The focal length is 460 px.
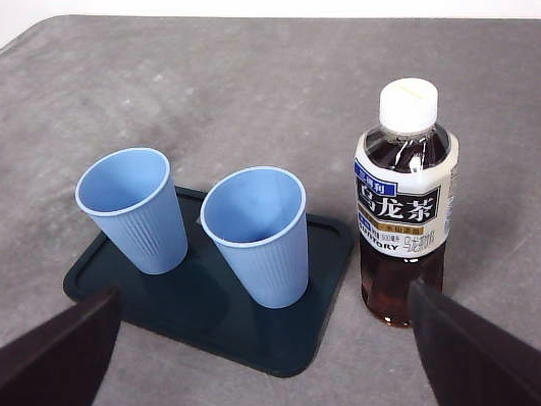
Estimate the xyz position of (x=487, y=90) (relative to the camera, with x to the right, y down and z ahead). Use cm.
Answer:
(26.3, -13.7, 55.9)

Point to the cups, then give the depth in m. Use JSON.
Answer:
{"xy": [132, 207], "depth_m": 0.373}

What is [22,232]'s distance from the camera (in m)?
0.532

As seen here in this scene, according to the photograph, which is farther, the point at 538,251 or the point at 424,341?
the point at 538,251

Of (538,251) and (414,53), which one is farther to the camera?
(414,53)

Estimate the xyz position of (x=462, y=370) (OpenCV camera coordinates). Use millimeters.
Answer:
(39, 34, 96)

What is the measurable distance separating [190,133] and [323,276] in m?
0.288

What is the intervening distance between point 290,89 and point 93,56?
0.389 m

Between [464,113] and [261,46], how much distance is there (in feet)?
1.101

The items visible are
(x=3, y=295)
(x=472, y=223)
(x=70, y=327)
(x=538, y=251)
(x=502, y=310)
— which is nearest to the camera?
(x=70, y=327)

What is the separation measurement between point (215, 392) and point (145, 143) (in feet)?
1.147

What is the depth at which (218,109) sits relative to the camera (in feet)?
2.064

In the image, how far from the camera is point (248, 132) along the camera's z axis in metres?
0.586

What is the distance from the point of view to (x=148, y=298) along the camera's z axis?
0.437 metres

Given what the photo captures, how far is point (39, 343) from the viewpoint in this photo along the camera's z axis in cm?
9.0

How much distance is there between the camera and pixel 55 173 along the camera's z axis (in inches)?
23.43

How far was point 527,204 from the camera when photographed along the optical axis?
0.440 m

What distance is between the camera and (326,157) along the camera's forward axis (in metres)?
0.530
